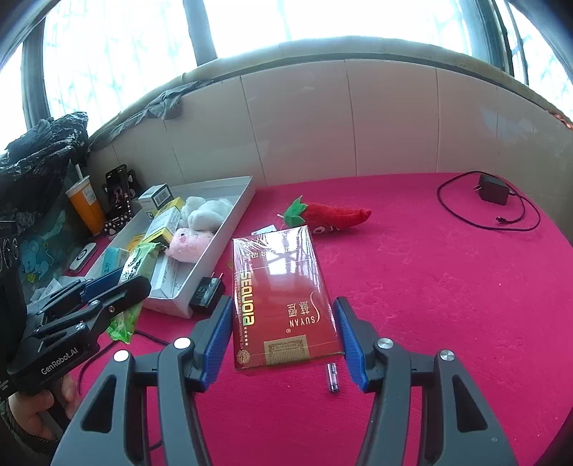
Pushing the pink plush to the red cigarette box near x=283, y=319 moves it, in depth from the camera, closer
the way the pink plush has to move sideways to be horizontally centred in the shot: right.
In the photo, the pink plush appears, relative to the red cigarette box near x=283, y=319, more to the left.
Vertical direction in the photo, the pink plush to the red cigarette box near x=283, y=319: down.
